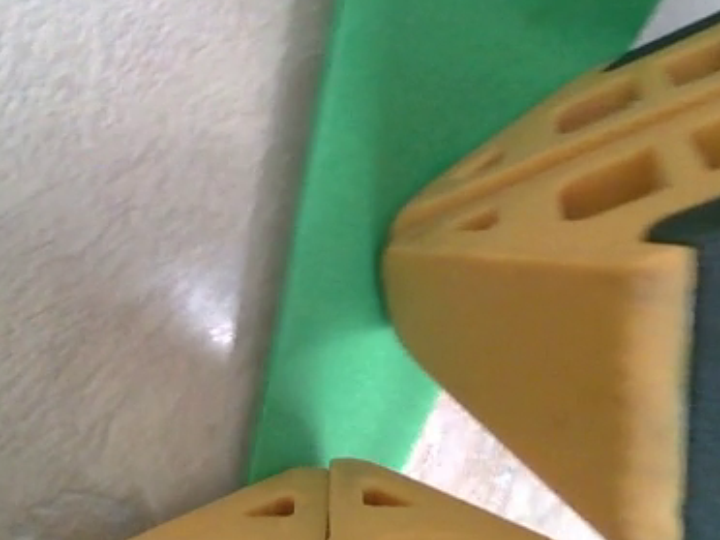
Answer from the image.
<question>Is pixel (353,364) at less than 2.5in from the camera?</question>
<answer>No.</answer>
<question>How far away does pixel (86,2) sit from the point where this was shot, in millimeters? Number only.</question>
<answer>63</answer>
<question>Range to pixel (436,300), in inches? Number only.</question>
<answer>3.3</answer>
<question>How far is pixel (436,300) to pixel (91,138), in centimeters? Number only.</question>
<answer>4.0</answer>
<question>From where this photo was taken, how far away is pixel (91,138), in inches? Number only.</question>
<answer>2.6</answer>
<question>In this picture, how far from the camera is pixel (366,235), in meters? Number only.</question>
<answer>0.089</answer>
